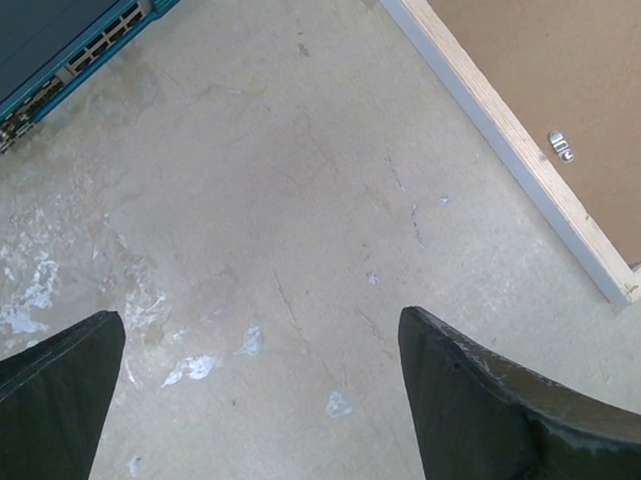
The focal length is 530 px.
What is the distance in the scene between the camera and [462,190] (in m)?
0.358

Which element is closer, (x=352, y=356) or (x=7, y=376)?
(x=7, y=376)

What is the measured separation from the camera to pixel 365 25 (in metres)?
0.352

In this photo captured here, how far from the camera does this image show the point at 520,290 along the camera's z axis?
362 millimetres

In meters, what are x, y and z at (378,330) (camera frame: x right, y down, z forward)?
(0.037, 0.059, 0.348)

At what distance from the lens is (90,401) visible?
119mm

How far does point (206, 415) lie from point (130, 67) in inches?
8.95

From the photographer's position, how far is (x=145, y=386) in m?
0.325

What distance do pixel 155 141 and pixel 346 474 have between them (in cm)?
24.7

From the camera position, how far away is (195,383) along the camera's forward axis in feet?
1.082

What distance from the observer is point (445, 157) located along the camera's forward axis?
14.07 inches

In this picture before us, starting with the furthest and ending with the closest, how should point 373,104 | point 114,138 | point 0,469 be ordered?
point 373,104, point 114,138, point 0,469

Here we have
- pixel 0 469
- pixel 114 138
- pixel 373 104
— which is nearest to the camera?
pixel 0 469

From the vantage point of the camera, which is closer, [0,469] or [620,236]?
[0,469]

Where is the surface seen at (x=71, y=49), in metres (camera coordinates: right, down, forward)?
(-0.139, -0.106, 0.283)

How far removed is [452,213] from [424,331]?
0.242 metres

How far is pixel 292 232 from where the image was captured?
0.341m

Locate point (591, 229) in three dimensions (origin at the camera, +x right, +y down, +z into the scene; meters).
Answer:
(0.174, -0.007, 0.349)

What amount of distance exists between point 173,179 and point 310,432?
18.5 cm

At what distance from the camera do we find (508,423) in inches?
3.21

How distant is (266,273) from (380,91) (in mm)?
143

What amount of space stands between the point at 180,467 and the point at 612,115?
365mm
